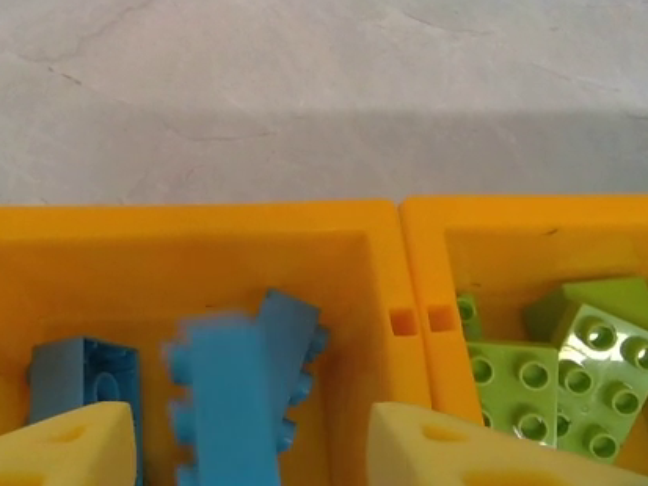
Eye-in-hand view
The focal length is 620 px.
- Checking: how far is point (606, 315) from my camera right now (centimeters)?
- Close to 21.6 centimeters.
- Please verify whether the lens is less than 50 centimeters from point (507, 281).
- yes
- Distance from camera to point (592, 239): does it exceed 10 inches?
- no
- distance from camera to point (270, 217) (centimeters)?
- That's 16.2 centimeters.
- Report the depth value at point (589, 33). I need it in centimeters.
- Close to 32.3 centimeters.
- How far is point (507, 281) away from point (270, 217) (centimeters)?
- I get 9.3 centimeters.
